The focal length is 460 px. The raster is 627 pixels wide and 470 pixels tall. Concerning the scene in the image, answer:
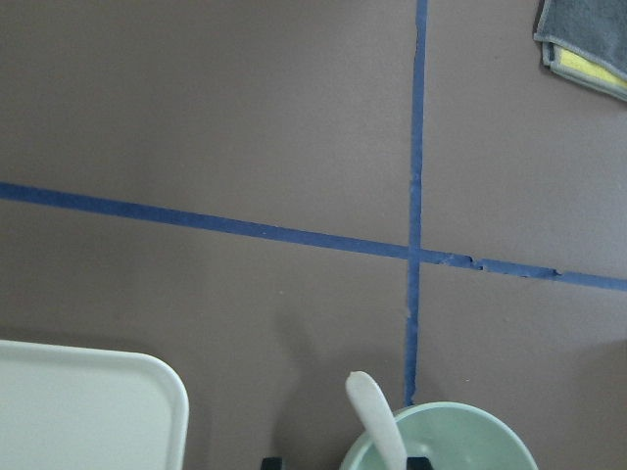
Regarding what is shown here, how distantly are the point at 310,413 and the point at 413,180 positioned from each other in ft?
0.63

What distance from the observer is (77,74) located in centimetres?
31.5

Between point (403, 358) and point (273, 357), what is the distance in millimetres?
95

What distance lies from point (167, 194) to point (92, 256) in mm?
62

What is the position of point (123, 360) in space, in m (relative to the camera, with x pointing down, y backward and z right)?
(0.076, -0.280, -0.117)

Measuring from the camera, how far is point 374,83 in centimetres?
37.7

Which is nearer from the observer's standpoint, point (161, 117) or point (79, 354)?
point (79, 354)

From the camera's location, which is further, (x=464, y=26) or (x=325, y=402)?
(x=464, y=26)

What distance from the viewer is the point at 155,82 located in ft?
1.07

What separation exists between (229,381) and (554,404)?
0.25 m

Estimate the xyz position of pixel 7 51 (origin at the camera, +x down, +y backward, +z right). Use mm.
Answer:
(-127, -307, -208)

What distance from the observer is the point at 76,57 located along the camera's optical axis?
0.32 meters

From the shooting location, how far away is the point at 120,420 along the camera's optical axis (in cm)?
27.8

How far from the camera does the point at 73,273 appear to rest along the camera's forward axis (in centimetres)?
29.1

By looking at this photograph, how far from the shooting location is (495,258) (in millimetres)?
367

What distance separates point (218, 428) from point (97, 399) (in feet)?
0.25

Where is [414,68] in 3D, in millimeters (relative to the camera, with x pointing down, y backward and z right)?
(-145, -389, 86)

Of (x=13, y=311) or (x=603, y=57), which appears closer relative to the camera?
(x=13, y=311)

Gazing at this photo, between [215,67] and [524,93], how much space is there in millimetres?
273

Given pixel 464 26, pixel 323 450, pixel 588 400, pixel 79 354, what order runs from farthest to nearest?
pixel 464 26 > pixel 588 400 > pixel 323 450 > pixel 79 354

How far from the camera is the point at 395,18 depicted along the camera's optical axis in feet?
1.30

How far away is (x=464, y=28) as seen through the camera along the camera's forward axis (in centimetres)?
41.2

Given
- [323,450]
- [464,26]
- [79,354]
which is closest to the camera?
[79,354]
